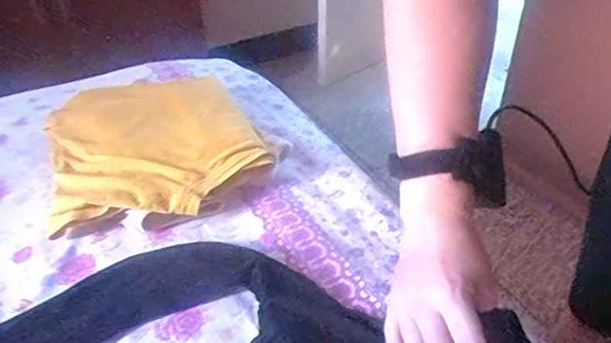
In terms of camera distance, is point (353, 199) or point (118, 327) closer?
point (118, 327)

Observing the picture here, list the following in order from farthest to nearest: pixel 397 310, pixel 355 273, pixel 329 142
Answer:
pixel 329 142 > pixel 355 273 > pixel 397 310

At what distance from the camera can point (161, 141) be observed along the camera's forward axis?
2.292 feet

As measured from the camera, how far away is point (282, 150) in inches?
29.42

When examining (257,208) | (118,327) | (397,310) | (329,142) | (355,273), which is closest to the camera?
(397,310)

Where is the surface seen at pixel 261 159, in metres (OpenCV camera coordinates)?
(-0.059, -0.016, 0.683)

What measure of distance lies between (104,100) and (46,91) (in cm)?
29.0

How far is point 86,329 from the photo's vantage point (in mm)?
508

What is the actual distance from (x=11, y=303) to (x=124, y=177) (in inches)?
7.18

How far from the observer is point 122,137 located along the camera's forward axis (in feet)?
2.320

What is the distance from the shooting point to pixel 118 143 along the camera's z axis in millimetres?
696

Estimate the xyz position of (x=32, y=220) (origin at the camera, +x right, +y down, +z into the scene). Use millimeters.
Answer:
(-347, 63, 658)

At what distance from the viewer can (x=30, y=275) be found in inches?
22.94

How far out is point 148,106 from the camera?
782 mm

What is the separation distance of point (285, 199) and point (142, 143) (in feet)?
0.676

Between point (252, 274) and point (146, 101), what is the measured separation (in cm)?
38.3

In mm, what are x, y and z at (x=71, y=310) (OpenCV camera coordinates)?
(-236, 141, 521)

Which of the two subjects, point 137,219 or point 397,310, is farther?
point 137,219

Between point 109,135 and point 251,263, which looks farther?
point 109,135

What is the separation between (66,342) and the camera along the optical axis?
496 millimetres

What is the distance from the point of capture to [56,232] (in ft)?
1.995

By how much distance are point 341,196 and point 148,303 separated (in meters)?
0.283

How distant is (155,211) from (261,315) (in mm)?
189
